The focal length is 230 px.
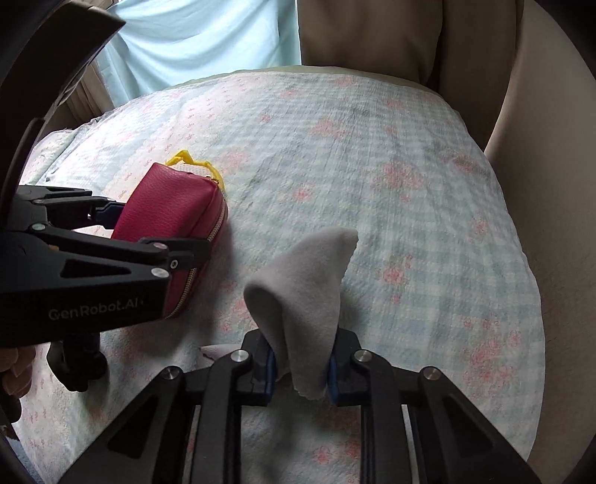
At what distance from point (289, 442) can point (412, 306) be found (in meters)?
0.108

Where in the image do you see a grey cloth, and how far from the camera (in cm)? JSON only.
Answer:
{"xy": [302, 283], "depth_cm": 8.8}

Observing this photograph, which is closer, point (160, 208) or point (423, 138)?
point (160, 208)

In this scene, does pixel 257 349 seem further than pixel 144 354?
No

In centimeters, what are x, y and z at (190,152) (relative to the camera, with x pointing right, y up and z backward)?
(-14.0, 13.3, -25.3)

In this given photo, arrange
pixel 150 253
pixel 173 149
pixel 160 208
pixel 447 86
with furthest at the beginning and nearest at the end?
pixel 447 86, pixel 173 149, pixel 160 208, pixel 150 253

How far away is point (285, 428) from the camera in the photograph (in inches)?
3.83

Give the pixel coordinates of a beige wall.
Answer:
(551, 149)

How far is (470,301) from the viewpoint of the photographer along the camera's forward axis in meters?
0.119

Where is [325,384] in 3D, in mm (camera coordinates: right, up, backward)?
(12, -55, -86)

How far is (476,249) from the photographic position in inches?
5.46

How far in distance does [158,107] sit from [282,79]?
32.8 centimetres

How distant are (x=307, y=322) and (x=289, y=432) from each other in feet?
0.238

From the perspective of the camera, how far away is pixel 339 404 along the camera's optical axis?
0.067 metres

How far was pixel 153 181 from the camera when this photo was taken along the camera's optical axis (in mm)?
124

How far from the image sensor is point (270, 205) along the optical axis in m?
0.182

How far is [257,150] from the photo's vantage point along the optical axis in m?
0.229

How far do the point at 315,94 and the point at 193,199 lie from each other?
0.305 meters

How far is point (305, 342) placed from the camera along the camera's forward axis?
0.082 meters
